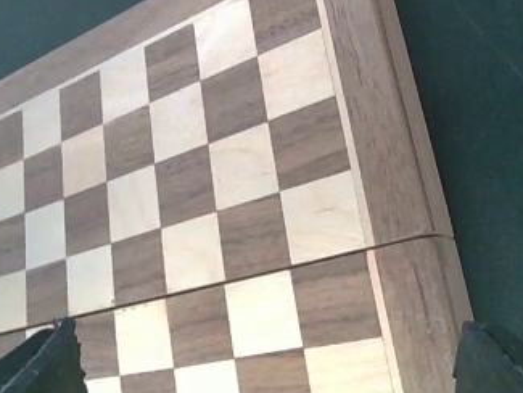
left/right shift for the board at (222, 147)	left: 0.7 in
the board at (222, 147) range from camera	10.4 in
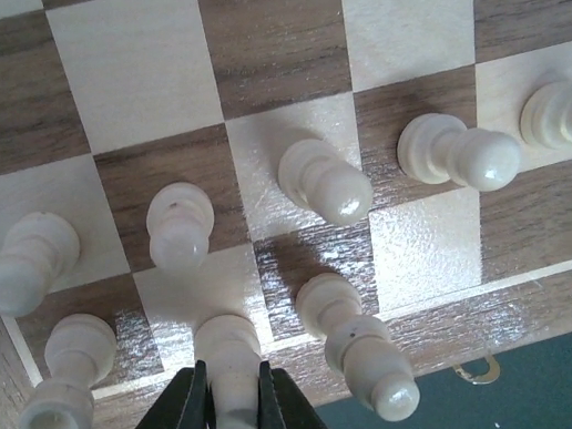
left/right shift for the board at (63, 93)	left: 1.4 in
the board range from camera	3.6 in
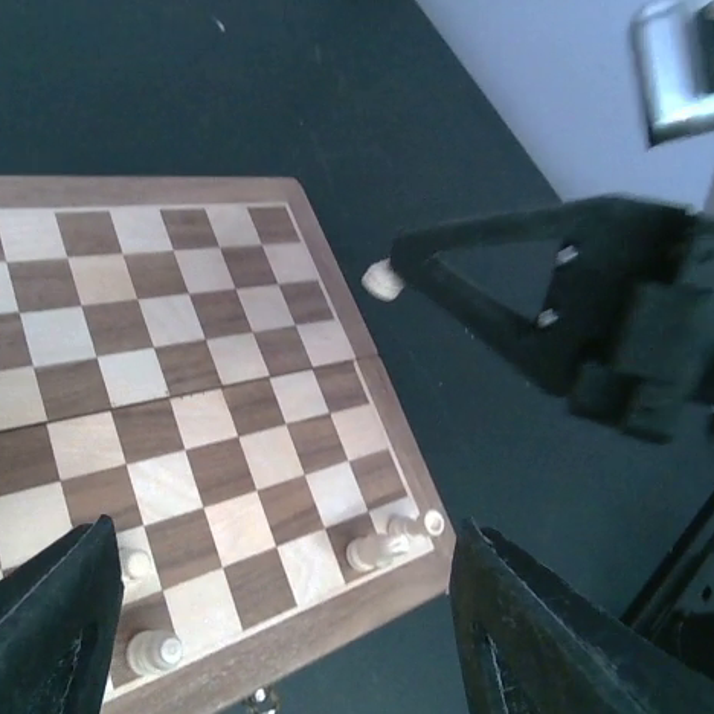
left/right shift for the board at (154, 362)	left: 2.8 in
the board range from camera	12.3 in
